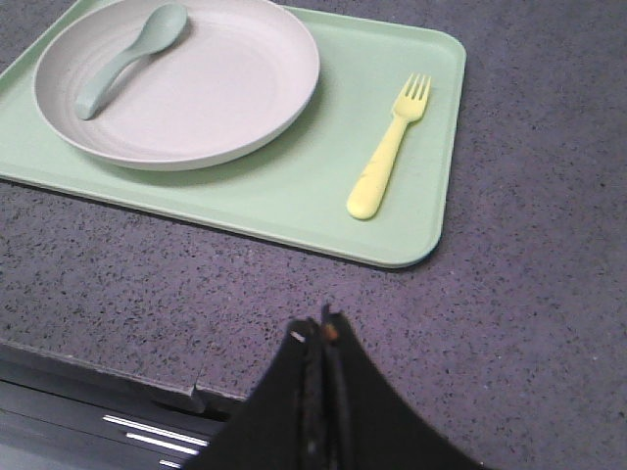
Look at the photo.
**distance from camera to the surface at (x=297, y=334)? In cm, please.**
About 10.4 cm.

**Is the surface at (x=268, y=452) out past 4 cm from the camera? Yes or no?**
Yes.

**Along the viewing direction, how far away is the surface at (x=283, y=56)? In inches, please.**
About 16.9 in.

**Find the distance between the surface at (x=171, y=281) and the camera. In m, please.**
About 0.309 m.

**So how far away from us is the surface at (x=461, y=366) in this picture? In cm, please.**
About 27.7 cm.

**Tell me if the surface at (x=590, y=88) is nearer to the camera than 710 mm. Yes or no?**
Yes.

